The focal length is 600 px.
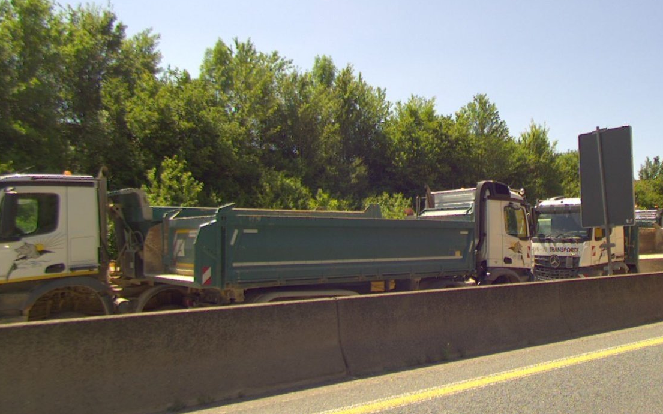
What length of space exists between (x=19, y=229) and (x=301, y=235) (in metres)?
4.73

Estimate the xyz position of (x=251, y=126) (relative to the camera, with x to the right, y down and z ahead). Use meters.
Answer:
(-4.60, -4.58, 36.32)

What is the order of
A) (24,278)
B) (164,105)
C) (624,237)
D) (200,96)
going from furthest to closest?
(200,96)
(164,105)
(624,237)
(24,278)

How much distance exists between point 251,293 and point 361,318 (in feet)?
14.2

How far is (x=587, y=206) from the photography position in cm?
1234

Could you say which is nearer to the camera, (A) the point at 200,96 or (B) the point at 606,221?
(B) the point at 606,221

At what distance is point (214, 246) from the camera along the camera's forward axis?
381 inches

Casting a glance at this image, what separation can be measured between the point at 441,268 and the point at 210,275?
5.02 m

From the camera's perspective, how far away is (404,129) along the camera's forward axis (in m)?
42.0

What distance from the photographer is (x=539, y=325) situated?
8.13 metres

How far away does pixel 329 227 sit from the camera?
1093cm

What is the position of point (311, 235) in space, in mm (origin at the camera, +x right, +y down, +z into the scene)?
(-317, 486, 10703)

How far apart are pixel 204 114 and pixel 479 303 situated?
26.8m

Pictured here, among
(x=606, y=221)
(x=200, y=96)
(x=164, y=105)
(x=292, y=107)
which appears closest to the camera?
(x=606, y=221)

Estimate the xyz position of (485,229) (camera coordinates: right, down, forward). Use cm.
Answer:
(352, 50, 1331)

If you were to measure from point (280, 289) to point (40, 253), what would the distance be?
4100mm

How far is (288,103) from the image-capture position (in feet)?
128

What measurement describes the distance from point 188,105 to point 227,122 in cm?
301

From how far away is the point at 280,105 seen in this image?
3947 centimetres

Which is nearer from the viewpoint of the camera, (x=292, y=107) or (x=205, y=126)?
(x=205, y=126)

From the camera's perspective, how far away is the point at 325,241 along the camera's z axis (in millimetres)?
10864

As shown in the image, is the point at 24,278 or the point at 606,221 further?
the point at 606,221

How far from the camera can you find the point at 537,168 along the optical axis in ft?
162
